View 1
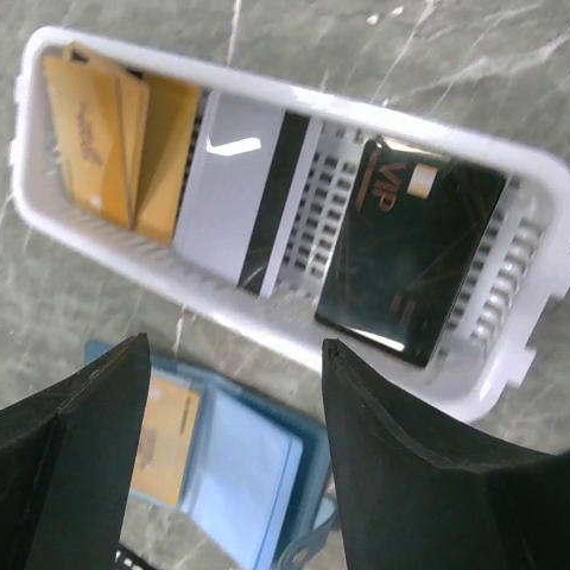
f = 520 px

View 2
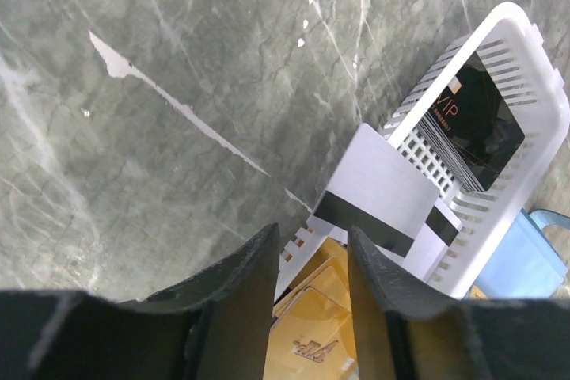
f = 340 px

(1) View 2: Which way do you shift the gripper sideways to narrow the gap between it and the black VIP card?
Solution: Right.
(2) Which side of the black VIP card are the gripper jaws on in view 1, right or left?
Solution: Left.
